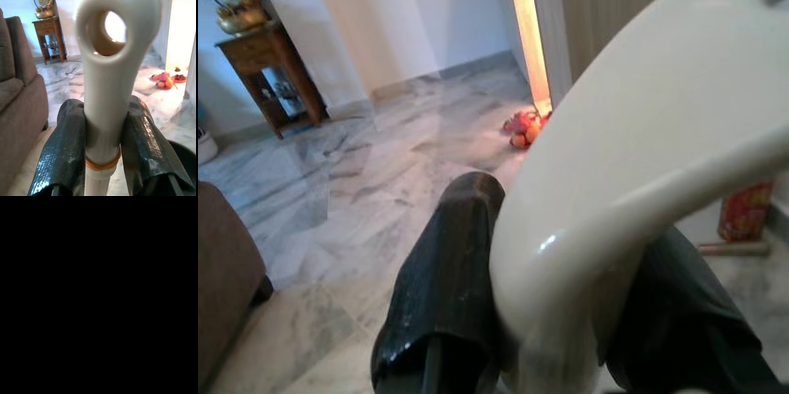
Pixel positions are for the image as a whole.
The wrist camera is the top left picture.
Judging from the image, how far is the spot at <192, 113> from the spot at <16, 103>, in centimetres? 123.4 centimetres
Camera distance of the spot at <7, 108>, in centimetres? 82.4 centimetres
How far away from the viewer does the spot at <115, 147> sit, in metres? 0.091 metres
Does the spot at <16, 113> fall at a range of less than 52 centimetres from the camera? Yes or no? no
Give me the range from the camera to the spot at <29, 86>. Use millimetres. 999 millimetres
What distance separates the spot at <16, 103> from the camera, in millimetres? 869 millimetres
